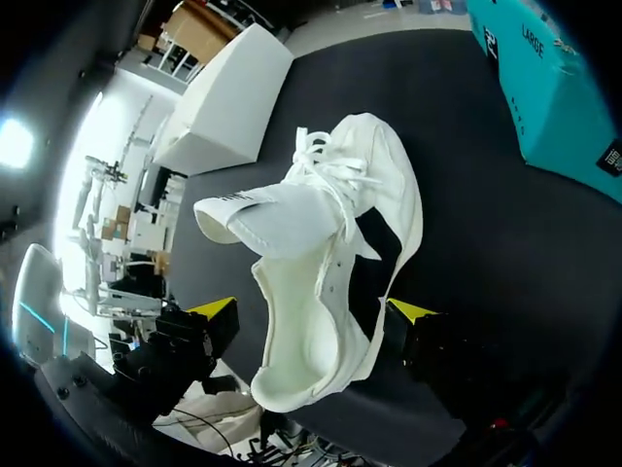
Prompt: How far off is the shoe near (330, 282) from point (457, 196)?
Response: around 15.5cm

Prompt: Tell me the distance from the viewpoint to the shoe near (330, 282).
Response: around 11.8cm

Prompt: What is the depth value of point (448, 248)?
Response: around 16.4cm

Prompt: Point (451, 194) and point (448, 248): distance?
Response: around 5.4cm

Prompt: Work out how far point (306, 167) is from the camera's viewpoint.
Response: around 14.9cm

